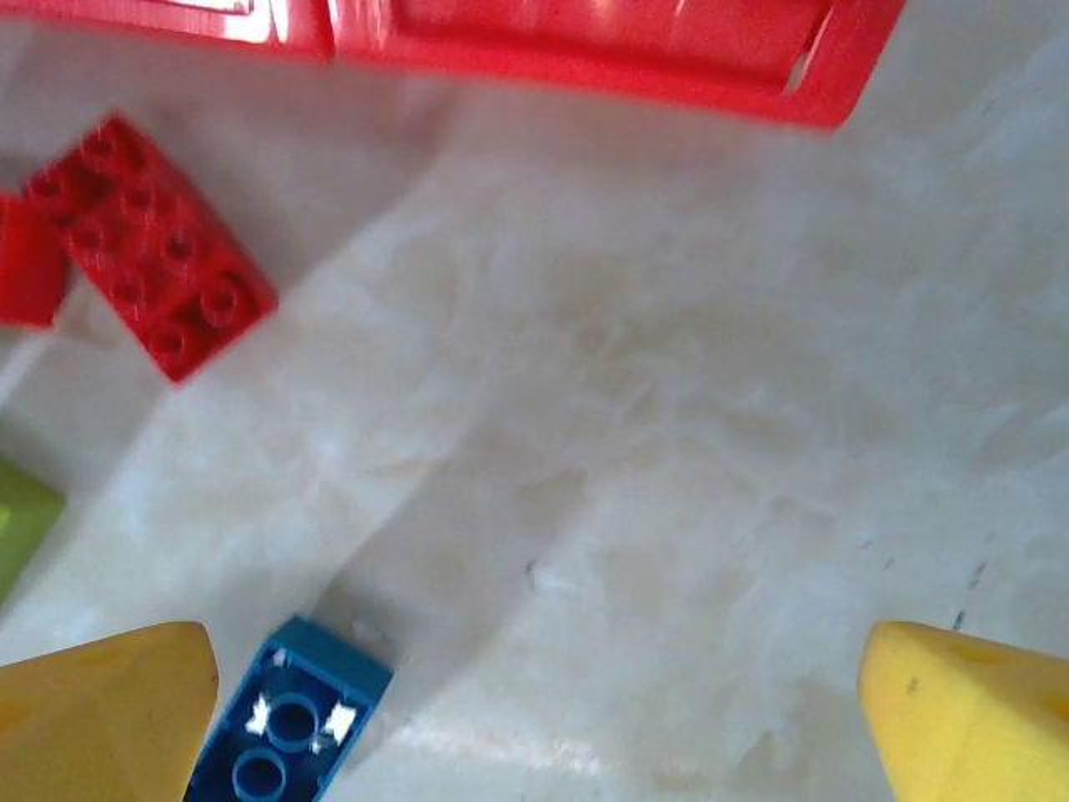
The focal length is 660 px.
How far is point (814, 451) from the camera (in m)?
0.180
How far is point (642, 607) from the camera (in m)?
0.181
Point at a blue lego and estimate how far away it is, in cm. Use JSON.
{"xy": [303, 705], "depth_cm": 16.3}
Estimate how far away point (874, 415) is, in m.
0.180
